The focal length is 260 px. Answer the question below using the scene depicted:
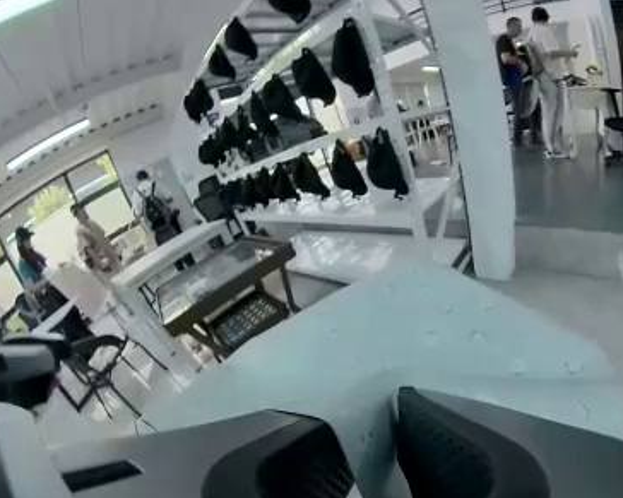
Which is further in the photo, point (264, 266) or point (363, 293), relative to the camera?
point (264, 266)

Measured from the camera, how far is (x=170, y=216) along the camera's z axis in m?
3.453

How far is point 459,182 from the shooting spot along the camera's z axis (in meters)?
1.204

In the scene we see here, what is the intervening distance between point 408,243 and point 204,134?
191.5cm

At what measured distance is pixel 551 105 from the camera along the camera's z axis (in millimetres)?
1707

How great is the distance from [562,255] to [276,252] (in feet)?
4.967

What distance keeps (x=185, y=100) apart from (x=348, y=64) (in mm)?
1762

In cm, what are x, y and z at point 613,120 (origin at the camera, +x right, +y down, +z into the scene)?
(239.8, -118.4, 110.7)

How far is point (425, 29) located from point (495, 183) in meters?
0.867

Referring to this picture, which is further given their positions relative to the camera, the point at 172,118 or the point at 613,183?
the point at 172,118

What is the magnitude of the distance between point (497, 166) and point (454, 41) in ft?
2.098

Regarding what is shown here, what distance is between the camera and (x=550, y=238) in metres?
1.020

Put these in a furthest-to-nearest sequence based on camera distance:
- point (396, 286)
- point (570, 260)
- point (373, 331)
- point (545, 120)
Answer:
point (545, 120)
point (570, 260)
point (396, 286)
point (373, 331)

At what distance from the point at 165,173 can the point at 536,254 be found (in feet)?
17.741

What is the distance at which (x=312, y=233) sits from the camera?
285.5 cm

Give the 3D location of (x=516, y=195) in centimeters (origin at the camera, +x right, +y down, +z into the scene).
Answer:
(144.1, -41.7, 147.1)

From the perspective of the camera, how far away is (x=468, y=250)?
55.12 inches

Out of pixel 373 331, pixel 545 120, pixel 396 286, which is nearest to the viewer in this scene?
pixel 373 331

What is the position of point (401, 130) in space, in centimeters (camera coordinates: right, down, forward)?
(30.8, -44.0, 86.6)

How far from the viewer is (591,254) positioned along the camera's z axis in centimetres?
85.5

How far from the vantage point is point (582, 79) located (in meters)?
1.459

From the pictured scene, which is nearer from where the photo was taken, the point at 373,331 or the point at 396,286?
the point at 373,331

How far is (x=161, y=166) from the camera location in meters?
4.533
